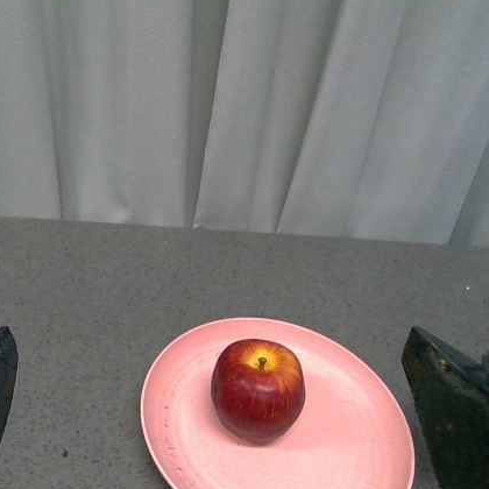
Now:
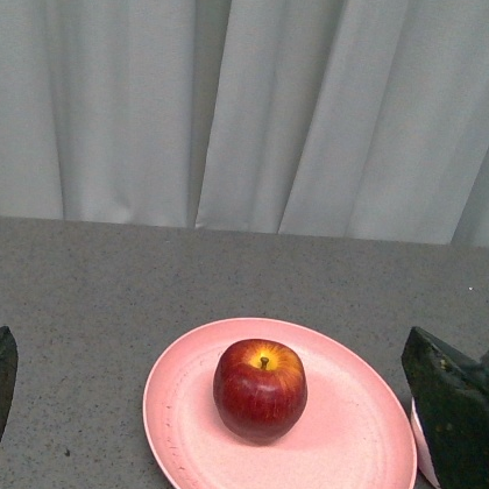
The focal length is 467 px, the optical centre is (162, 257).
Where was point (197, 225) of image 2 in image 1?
[195, 224]
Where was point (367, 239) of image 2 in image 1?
[365, 238]
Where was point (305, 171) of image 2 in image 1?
[303, 171]
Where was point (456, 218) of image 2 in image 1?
[454, 217]
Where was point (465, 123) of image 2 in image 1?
[462, 123]
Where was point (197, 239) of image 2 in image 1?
[195, 239]
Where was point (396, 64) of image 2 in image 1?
[394, 64]
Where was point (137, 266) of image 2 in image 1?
[135, 265]
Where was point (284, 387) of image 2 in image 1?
[282, 387]
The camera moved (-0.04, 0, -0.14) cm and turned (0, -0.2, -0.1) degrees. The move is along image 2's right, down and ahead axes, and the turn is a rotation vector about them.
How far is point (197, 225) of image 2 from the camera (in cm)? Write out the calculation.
Same point in image 1: (195, 224)
Lens distortion: small
Without the rotation = (195, 224) rotated by (0, 0.2, 0.1) degrees = (197, 224)
Parallax in y = 224 − 225 = -1 px, too small to triangulate
Estimated depth ≈ 70.3 cm
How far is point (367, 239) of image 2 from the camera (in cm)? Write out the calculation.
Same point in image 1: (365, 238)
Lens distortion: small
Without the rotation = (365, 238) rotated by (0, 0.2, 0.1) degrees = (367, 238)
Parallax in y = 238 − 239 = -1 px, too small to triangulate
Estimated depth ≈ 71.3 cm
